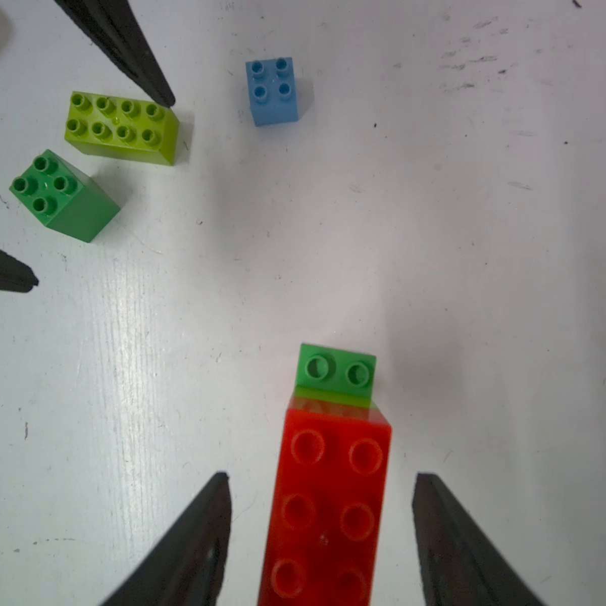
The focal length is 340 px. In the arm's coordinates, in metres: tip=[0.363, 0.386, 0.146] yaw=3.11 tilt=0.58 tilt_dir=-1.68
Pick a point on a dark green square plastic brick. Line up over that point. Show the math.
Dark green square plastic brick: at (337, 371)
Going straight down, the gripper lands at: (321, 495)
Error right in the image ≈ 0.008 m
Error up in the image ≈ 0.028 m
Image right, in the arm's axes = (cos(yaw), sin(yaw)) = (cos(3.11), sin(3.11)) = (-1.000, 0.032)
Image up, in the arm's axes = (-sin(yaw), cos(yaw)) = (-0.032, -1.000)
Move = error right × image right + error up × image up = 0.008 × (-1.000, 0.032) + 0.028 × (-0.032, -1.000) = (-0.009, -0.028) m
Target = tip + move = (0.363, 0.386) + (-0.009, -0.028) = (0.354, 0.358) m
Distance to move = √((-0.009)² + (-0.028)²) = 0.029 m
Lined up already (within 0.02 m)? 0.029 ≥ 0.02, so no
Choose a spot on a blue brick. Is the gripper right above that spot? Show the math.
Blue brick: at (272, 97)
Going straight down, the gripper lands at: (321, 495)
Error right in the image ≈ -0.028 m
Error up in the image ≈ 0.189 m
Image right, in the arm's axes = (cos(yaw), sin(yaw)) = (cos(3.11), sin(3.11)) = (-1.000, 0.032)
Image up, in the arm's axes = (-sin(yaw), cos(yaw)) = (-0.032, -1.000)
Move = error right × image right + error up × image up = -0.028 × (-1.000, 0.032) + 0.189 × (-0.032, -1.000) = (0.022, -0.190) m
Target = tip + move = (0.363, 0.386) + (0.022, -0.190) = (0.385, 0.196) m
Distance to move = √(0.022² + (-0.190)²) = 0.191 m
Lined up (within 0.02 m)? 0.191 ≥ 0.02, so no
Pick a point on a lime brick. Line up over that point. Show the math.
Lime brick: at (124, 129)
Going straight down, the gripper lands at: (321, 495)
Error right in the image ≈ -0.124 m
Error up in the image ≈ 0.166 m
Image right, in the arm's axes = (cos(yaw), sin(yaw)) = (cos(3.11), sin(3.11)) = (-1.000, 0.032)
Image up, in the arm's axes = (-sin(yaw), cos(yaw)) = (-0.032, -1.000)
Move = error right × image right + error up × image up = -0.124 × (-1.000, 0.032) + 0.166 × (-0.032, -1.000) = (0.119, -0.170) m
Target = tip + move = (0.363, 0.386) + (0.119, -0.170) = (0.482, 0.216) m
Distance to move = √(0.119² + (-0.170)²) = 0.208 m
Lined up already (within 0.02 m)? 0.208 ≥ 0.02, so no
